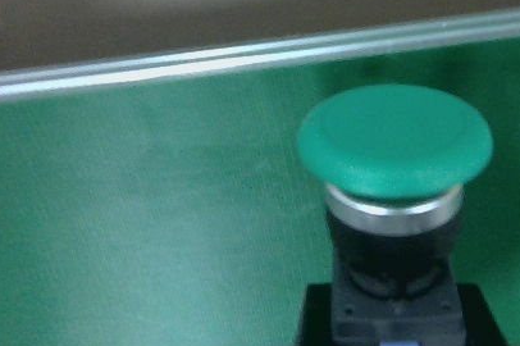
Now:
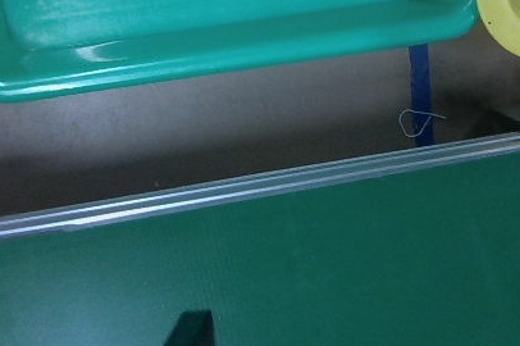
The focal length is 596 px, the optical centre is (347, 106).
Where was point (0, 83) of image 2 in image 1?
out of view
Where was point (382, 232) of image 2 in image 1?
out of view
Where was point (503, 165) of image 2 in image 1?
out of view
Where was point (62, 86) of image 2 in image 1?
out of view
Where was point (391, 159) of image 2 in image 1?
out of view
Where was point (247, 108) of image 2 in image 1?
out of view
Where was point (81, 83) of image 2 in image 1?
out of view
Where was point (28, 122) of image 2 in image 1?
out of view
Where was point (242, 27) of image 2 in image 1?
out of view
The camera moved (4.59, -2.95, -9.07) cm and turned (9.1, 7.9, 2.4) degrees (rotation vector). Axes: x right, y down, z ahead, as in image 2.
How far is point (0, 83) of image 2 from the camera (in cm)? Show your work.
Match in image 1: out of view, so can't triangulate
Depth by eye ~ 26.2 cm
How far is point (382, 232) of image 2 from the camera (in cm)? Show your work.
Match in image 1: out of view, so can't triangulate
Depth by eye ~ 24.5 cm
